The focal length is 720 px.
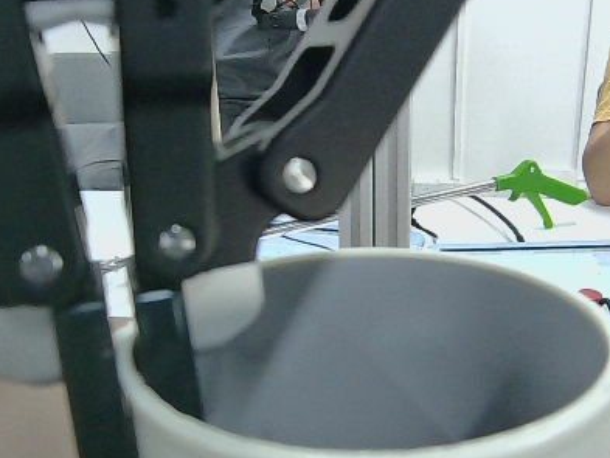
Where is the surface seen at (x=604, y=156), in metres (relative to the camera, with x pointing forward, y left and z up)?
(1.212, -0.509, 0.124)

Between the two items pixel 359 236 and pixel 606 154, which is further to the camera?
pixel 606 154

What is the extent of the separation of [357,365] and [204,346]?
52 mm

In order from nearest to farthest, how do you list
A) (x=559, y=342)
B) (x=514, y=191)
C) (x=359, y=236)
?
1. (x=559, y=342)
2. (x=359, y=236)
3. (x=514, y=191)

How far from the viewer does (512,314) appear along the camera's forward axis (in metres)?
0.13

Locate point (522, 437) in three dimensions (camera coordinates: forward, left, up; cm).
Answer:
(8.1, -2.4, -2.3)

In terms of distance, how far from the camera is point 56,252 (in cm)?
8.8

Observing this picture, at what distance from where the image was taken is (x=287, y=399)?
0.478ft

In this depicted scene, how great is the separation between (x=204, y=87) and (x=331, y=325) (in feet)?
0.23

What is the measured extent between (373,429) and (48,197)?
89 millimetres

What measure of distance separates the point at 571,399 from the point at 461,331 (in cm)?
2.6

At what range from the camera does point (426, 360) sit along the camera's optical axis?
14.5 centimetres

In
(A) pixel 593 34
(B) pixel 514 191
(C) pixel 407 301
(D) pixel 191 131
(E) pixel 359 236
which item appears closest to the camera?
(D) pixel 191 131

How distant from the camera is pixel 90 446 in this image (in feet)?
0.33

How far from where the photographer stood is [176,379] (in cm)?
10.2

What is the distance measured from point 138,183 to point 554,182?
3.723ft

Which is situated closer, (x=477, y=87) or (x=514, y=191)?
(x=514, y=191)

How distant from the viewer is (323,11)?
4.15 inches

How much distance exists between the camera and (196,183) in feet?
0.31

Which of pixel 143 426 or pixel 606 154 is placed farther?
pixel 606 154

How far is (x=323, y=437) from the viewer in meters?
0.15

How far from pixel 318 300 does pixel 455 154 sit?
8.074 feet

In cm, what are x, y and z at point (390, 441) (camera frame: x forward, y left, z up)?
(14.8, -1.7, -4.3)
